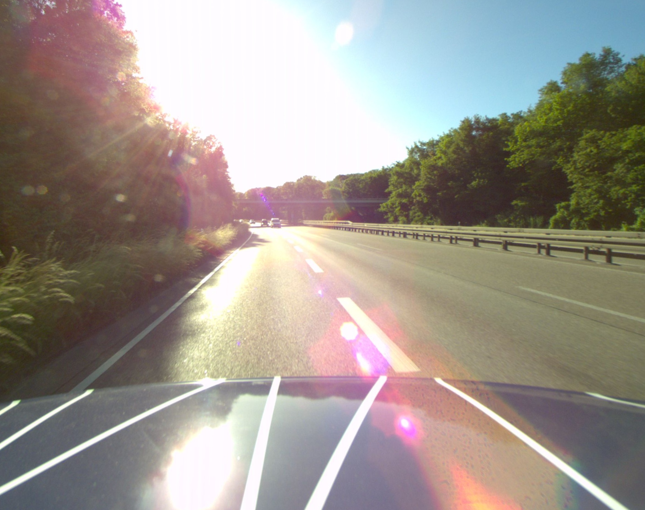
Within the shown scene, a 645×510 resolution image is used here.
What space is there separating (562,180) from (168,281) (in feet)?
145

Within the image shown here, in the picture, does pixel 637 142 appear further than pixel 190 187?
Yes

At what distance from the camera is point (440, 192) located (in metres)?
45.9

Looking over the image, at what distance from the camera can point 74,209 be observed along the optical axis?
10225mm

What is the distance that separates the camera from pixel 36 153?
8150 millimetres

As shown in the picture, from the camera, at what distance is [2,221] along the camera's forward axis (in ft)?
21.0

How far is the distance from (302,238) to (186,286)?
17.6m

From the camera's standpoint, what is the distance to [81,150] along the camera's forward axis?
376 inches

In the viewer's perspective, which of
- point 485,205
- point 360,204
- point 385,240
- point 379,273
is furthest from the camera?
point 360,204

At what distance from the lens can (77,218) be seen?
1007 cm

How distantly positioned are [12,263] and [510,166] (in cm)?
4680

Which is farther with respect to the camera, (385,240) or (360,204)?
(360,204)

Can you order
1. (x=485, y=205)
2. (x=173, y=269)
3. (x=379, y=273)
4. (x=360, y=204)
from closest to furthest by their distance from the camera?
1. (x=173, y=269)
2. (x=379, y=273)
3. (x=485, y=205)
4. (x=360, y=204)

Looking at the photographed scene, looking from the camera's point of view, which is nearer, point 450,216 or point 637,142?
point 637,142

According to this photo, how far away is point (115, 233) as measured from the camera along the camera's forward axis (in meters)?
11.9

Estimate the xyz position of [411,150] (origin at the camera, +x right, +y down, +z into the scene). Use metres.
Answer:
(16.01, -19.62, 59.36)

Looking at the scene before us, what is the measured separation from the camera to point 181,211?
2187 cm

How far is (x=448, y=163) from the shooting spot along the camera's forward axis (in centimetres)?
4681

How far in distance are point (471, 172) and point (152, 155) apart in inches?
1679

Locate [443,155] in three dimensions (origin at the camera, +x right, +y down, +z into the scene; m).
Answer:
(17.09, -14.45, 46.89)

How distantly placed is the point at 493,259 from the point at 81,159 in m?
15.5

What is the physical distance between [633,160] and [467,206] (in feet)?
67.9

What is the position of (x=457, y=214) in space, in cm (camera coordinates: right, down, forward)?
(1997, -645, 5073)
